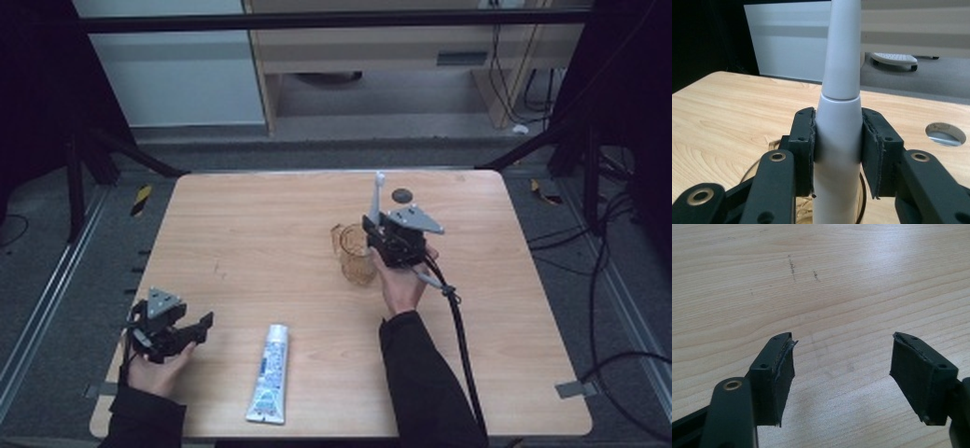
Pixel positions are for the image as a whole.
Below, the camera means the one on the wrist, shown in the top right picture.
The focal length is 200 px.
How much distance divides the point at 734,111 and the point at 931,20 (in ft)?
3.520

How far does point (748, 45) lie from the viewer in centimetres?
149.6

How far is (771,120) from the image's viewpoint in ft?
1.126

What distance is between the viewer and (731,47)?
4.600 feet

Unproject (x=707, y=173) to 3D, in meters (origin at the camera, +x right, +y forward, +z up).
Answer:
(-0.149, 0.262, -0.080)

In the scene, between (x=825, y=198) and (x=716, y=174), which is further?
(x=716, y=174)

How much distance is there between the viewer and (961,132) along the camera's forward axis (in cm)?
28.0

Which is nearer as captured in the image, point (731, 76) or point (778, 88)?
point (778, 88)

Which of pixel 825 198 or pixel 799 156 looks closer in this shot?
pixel 799 156

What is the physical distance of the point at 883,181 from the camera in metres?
0.077

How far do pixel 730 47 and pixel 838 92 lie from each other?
1.513 m

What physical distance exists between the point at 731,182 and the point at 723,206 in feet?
0.706

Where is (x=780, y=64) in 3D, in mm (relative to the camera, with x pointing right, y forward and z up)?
(-321, 1598, 380)

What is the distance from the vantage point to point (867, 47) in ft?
4.107

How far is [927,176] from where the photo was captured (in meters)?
0.061

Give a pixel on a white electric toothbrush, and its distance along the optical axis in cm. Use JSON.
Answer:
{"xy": [840, 112], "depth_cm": 8.5}

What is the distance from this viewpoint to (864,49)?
126.2cm

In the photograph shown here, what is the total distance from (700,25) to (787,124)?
132.9 centimetres
